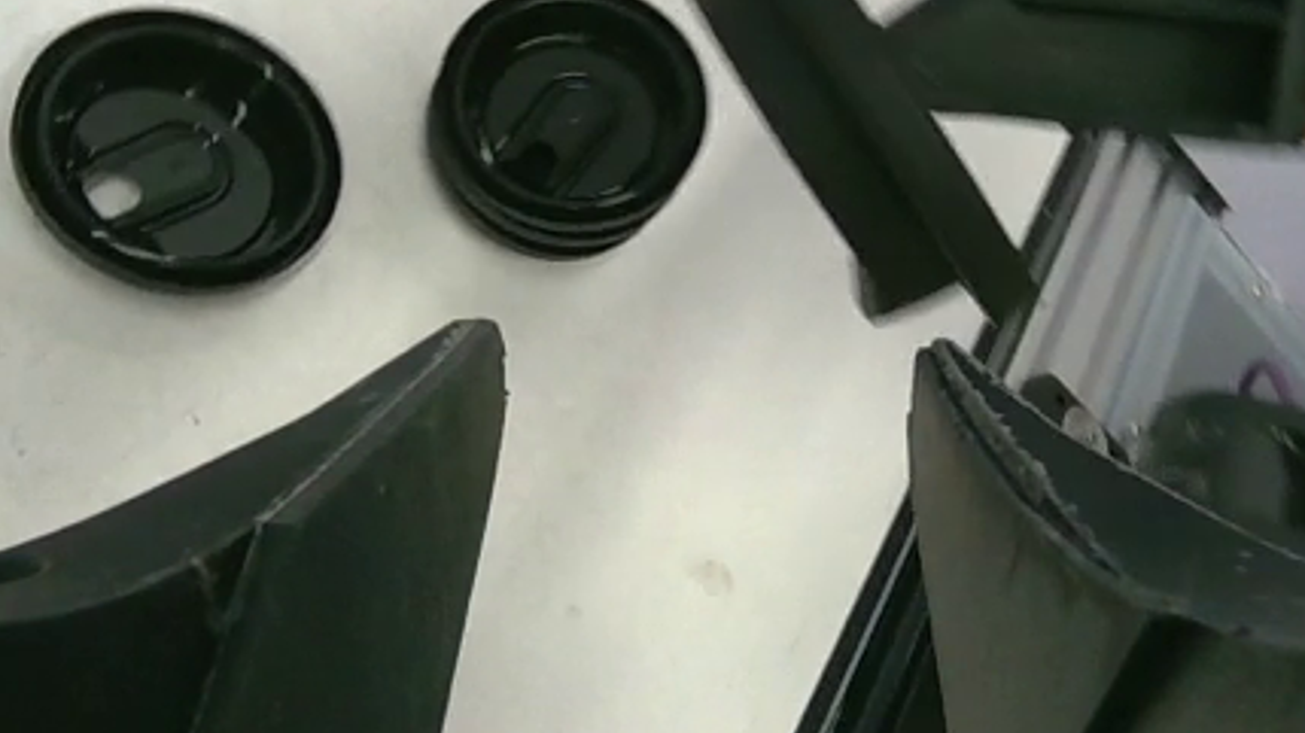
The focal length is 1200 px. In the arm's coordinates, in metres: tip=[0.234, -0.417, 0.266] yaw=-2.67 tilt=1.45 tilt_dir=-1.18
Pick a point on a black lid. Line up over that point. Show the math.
Black lid: at (177, 153)
Going straight down, the gripper lands at: (227, 653)
Offset right in the image ≈ -0.049 m
Offset up in the image ≈ 0.133 m
Image right, in the arm's axes = (cos(yaw), sin(yaw)) = (cos(-2.67), sin(-2.67)) = (-0.891, -0.454)
Image up, in the arm's axes = (-sin(yaw), cos(yaw)) = (0.454, -0.891)
Move = offset right · image right + offset up · image up = -0.049 · (-0.891, -0.454) + 0.133 · (0.454, -0.891) = (0.104, -0.096) m
Goal = tip + move = (0.234, -0.417) + (0.104, -0.096) = (0.338, -0.513) m
Length of the move = √(0.104² + (-0.096)²) = 0.142 m
Lined up already (within 0.02 m)? 0.142 ≥ 0.02, so no
